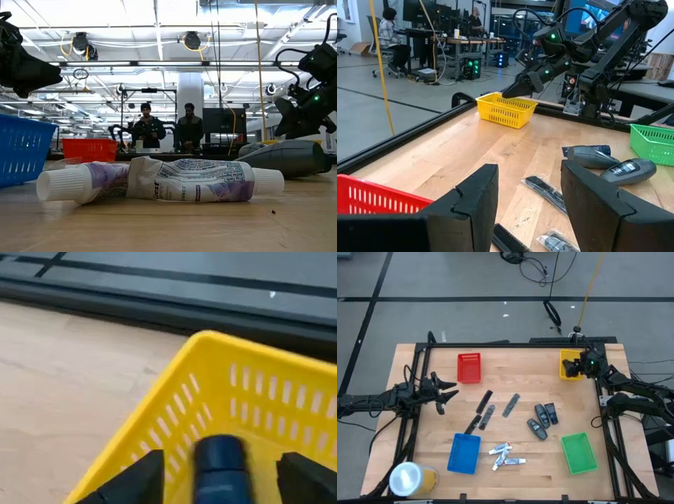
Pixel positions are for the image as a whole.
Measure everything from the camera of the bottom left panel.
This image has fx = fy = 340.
Query: How far is it, along the gripper's heading, from the fingertips to the small dark-blue tube at <220, 492>?
Result: 25 millimeters.
Query: image from the wrist: is it up or down to get on the small dark-blue tube at <220, 492>
Result: Go down.
